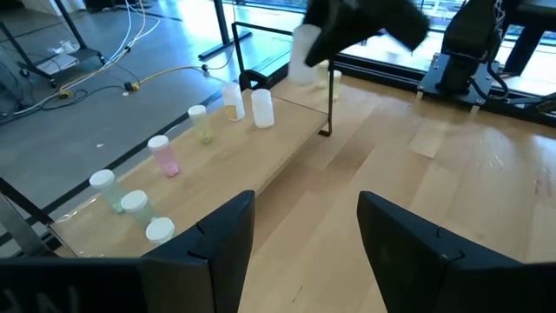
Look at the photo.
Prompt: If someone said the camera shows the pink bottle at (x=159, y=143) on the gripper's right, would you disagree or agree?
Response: Disagree.

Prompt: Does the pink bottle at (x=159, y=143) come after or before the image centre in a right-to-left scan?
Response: After.

